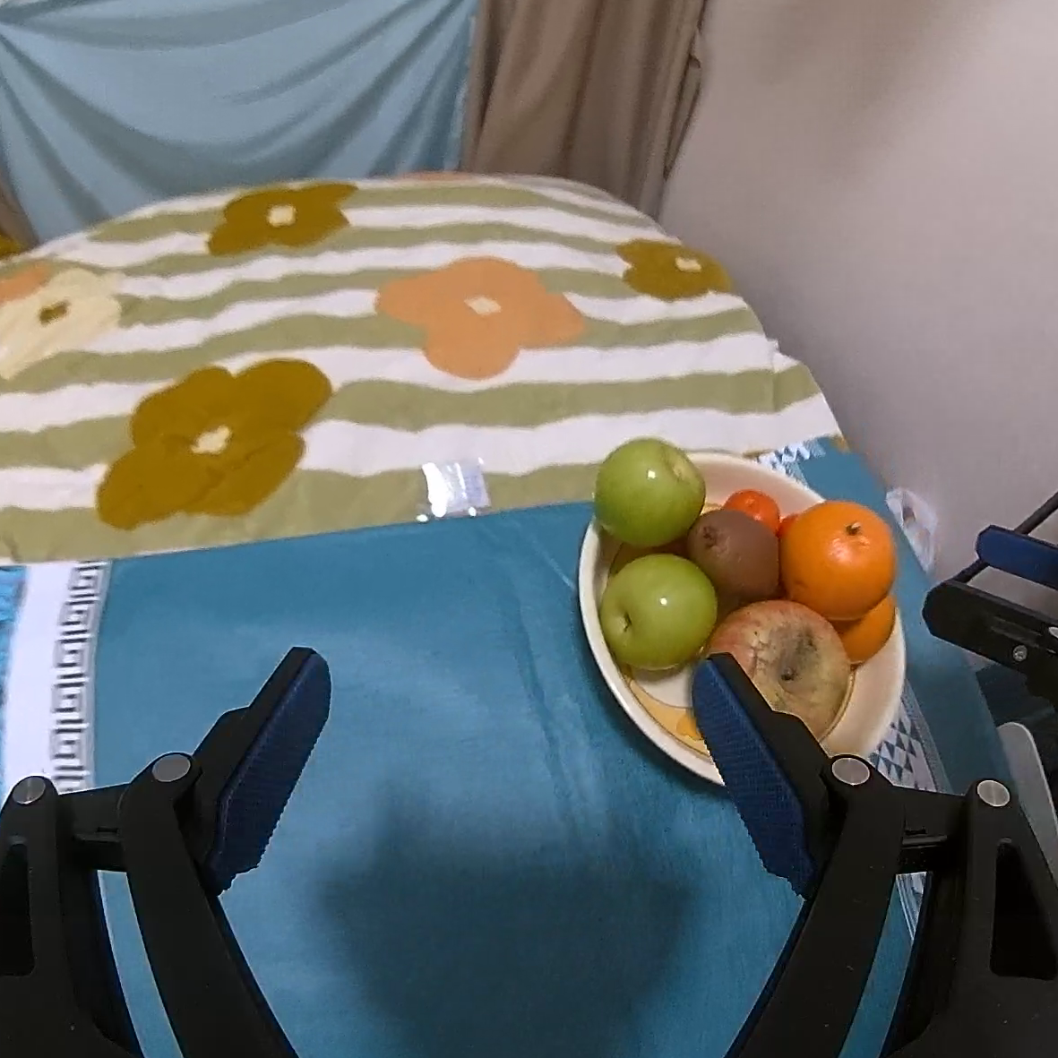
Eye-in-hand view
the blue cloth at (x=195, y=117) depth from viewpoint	0.898 metres.
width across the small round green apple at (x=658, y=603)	0.054 metres.
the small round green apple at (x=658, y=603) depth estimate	0.229 metres.
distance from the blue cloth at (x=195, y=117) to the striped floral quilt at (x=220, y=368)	0.906 metres.
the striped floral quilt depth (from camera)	0.600 metres.
